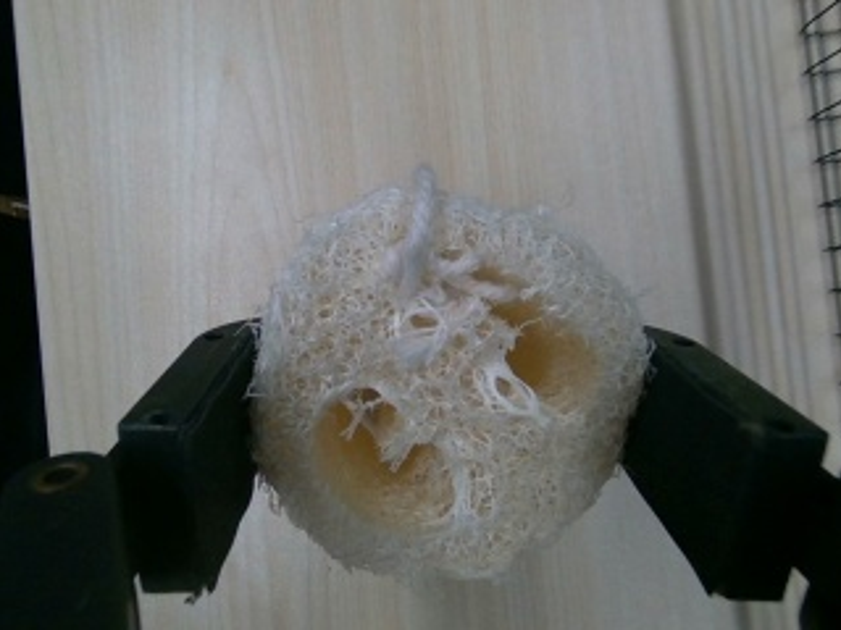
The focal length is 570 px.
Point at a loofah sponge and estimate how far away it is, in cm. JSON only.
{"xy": [450, 363], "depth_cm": 6.9}
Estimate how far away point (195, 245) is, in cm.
18.1
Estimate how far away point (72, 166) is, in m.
0.184
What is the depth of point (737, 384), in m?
0.072
